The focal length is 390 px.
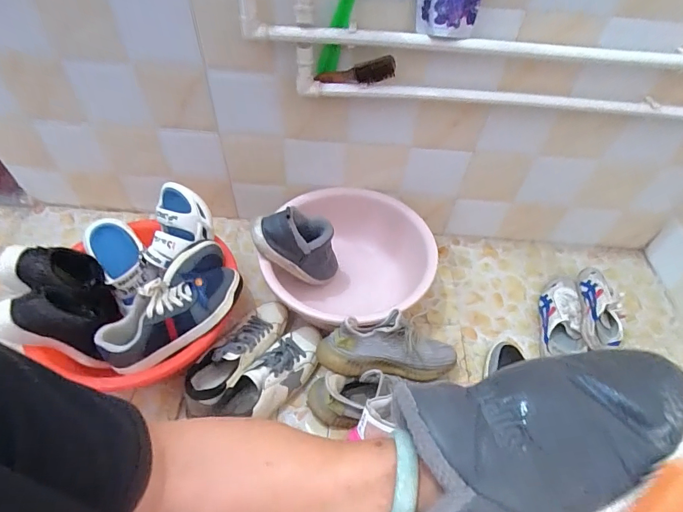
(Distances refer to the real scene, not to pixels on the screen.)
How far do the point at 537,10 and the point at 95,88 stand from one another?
82.3cm

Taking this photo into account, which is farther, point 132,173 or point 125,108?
point 132,173

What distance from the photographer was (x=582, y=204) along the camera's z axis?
3.294ft

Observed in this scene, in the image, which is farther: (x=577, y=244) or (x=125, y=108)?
(x=577, y=244)

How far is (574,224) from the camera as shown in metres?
1.055

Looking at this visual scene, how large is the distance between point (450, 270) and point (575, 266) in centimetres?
36.0

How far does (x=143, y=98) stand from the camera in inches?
31.25

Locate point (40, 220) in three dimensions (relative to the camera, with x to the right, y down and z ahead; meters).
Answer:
(-0.743, -0.088, 0.965)

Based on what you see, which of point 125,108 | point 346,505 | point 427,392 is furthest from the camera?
point 125,108

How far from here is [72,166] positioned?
2.905 ft

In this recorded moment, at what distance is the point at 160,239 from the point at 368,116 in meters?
0.486

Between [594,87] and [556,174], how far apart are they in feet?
0.712

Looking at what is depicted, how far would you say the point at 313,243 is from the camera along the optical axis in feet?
2.732

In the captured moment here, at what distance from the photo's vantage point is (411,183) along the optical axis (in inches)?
37.90

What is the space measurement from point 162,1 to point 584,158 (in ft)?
2.957

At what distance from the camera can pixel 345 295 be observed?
3.338 ft

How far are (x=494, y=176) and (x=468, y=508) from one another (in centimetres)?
84.3

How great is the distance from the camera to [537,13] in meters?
0.666

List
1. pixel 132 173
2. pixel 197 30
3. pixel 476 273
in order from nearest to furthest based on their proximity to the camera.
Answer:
pixel 197 30
pixel 132 173
pixel 476 273

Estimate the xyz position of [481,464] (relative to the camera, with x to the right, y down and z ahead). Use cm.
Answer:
(8.7, 13.0, 24.4)

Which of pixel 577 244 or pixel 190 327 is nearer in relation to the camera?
pixel 190 327

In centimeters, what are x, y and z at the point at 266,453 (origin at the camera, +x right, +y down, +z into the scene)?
(-5.2, 13.7, 27.1)

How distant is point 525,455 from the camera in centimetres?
24.9
